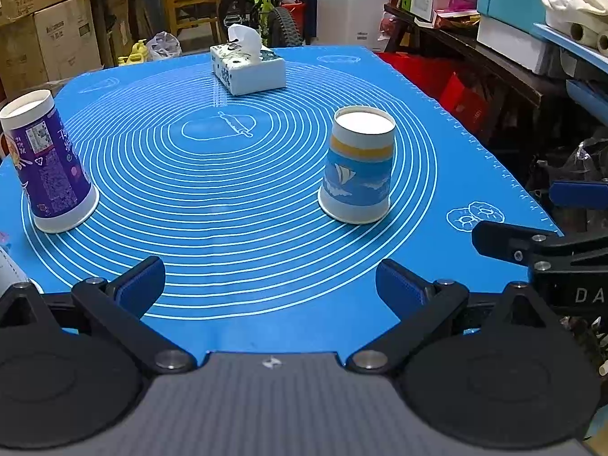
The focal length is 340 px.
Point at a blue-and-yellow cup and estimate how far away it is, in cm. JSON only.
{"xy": [358, 166], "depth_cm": 25.4}
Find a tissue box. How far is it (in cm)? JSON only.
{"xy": [248, 66], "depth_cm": 47.1}
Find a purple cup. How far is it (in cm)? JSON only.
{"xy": [47, 161], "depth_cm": 24.3}
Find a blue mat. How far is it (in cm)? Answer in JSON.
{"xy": [227, 202], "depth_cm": 30.7}
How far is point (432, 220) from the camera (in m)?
0.279
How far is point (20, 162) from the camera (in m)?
0.232
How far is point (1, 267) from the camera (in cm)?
16.9
